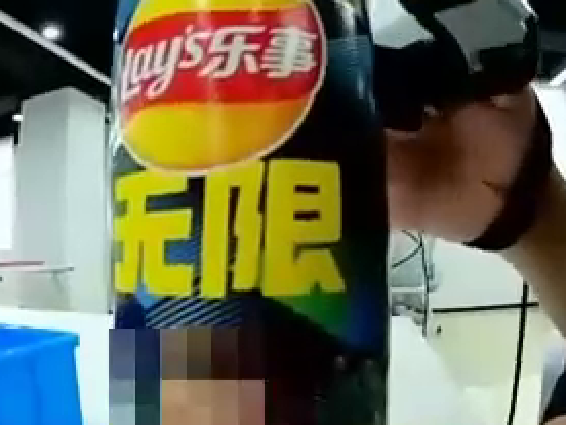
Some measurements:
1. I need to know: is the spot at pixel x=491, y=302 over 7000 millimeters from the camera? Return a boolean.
False
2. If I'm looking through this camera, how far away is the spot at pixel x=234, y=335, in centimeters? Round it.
7 centimeters
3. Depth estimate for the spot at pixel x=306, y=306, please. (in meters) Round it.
0.07 meters
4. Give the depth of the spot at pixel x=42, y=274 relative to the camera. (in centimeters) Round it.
307 centimeters
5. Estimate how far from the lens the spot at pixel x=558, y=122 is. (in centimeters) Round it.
438 centimeters
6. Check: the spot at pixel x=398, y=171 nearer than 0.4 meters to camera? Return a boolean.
True
